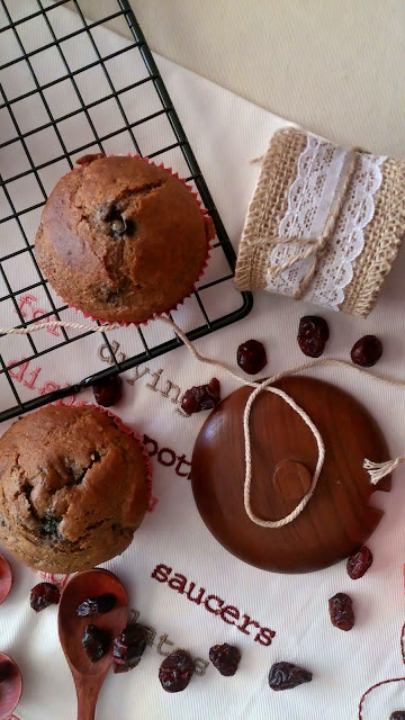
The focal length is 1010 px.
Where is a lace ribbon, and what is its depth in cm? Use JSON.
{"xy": [313, 218], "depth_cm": 39.7}
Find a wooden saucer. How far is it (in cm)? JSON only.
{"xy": [290, 476], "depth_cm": 42.6}
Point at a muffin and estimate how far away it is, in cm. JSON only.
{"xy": [120, 240], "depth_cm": 38.2}
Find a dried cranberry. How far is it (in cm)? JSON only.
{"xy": [128, 648], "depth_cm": 44.0}
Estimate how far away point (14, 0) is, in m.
0.438
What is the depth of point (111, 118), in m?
0.440
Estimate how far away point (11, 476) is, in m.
0.404
